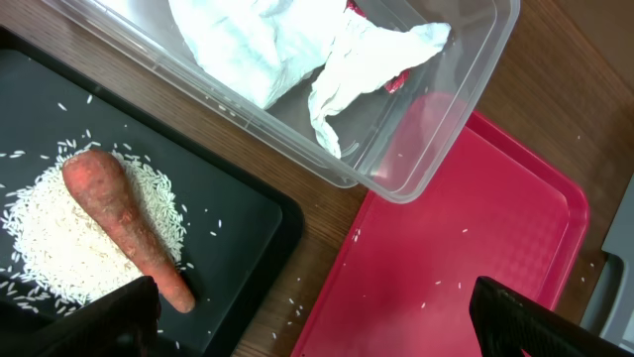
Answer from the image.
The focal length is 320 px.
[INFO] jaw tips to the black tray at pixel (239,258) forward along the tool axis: 15.7 cm
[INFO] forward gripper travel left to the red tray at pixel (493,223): 24.2 cm
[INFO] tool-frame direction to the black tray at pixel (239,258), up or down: down
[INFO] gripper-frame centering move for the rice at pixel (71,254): left by 18.9 cm and down by 8.8 cm
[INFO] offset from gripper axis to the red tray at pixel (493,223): right by 20.5 cm and down by 13.8 cm
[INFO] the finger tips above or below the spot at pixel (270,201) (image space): below
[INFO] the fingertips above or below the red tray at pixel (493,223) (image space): below
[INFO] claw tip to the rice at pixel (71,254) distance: 24.3 cm
